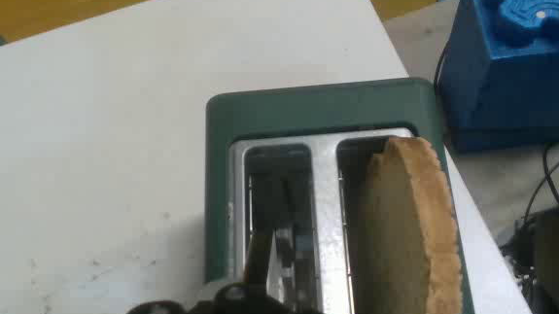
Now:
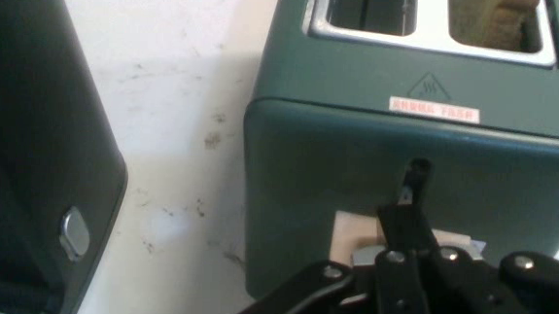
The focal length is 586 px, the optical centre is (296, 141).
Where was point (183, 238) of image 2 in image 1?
out of view
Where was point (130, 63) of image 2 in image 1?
[84, 262]
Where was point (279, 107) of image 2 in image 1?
out of view
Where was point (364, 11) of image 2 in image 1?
[290, 213]
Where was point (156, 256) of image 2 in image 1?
out of view
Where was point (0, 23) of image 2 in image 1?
out of view
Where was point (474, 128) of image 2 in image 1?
out of view
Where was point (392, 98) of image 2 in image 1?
out of view
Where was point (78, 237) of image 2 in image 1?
out of view
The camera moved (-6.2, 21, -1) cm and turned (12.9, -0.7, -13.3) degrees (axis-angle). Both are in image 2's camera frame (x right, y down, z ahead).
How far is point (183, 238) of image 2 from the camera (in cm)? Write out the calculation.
Match in image 1: out of view, so can't triangulate
Depth ≈ 34.4 cm
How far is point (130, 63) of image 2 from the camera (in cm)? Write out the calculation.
Match in image 1: (84, 262)
Lens distortion: small
Corrected for the turn = (84, 262) rotated by (-12.9, 0.7, 13.3) degrees = (39, 350)
Disparity in y = 350 − 63 = 287 px
Pixels from centre = 350 − 141 = 209 px
Depth = (focal length × move down − pixels from centre × move ahead) / disparity = (586 × 21 − 209 × (-1)) / 287 = (12306 − (-209)) / 287 = 12515 / 287 = 43.6 cm
